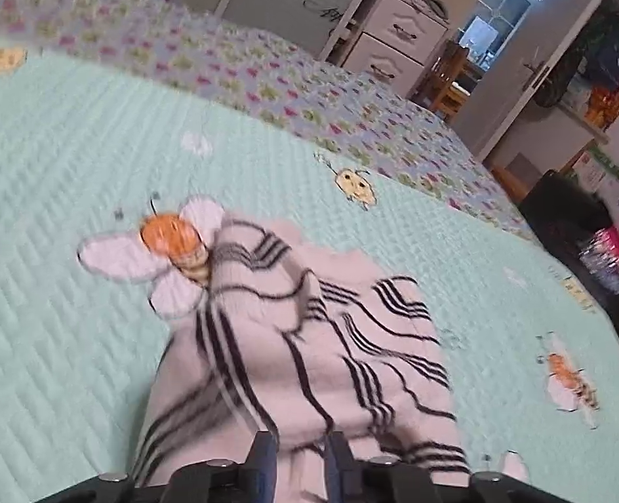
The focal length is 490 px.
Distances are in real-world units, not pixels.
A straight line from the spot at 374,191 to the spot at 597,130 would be 2.19m long.
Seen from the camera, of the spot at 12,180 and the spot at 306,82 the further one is the spot at 306,82.
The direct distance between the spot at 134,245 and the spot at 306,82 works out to 0.82m.
